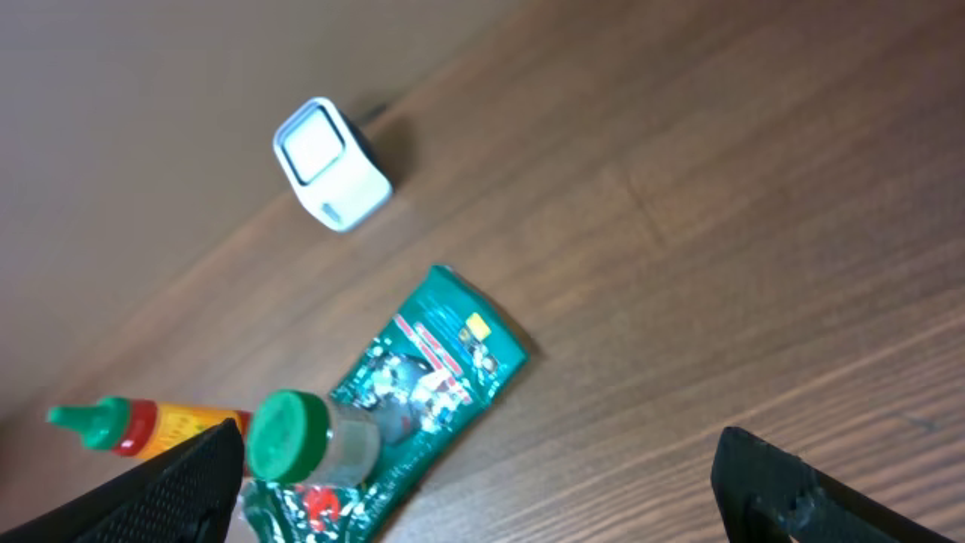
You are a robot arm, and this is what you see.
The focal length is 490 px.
Shifting the yellow label at <186, 421> which way, left or right in the camera view, would widen the horizontal gap between it and the green pouch at <447, 338>?
Left.
If the yellow label at <186, 421> were pushed toward the right edge of the photo, would it get horizontally farther from the green pouch at <447, 338>?
No.
